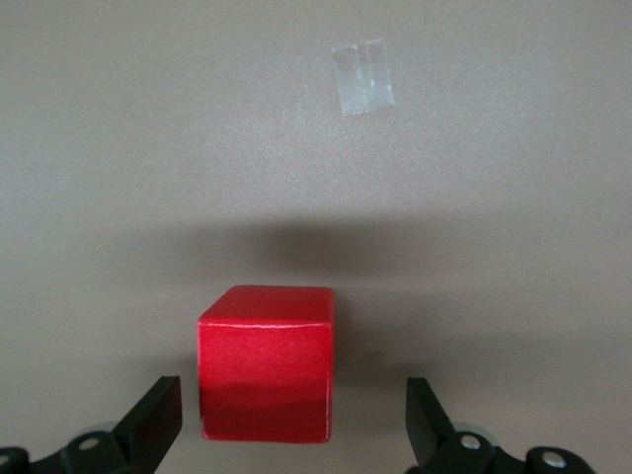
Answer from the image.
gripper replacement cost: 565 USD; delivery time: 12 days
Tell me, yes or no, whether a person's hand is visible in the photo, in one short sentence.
No, there is no person's hand in the photo.
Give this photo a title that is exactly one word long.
Cube
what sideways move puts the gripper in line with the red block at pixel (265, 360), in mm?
left by 8 millimeters
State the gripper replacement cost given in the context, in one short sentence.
The gripper replacement cost is 565 USD.
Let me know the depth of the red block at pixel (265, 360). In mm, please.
roughly 132 millimeters
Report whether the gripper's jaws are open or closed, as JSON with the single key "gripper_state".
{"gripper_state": "open"}
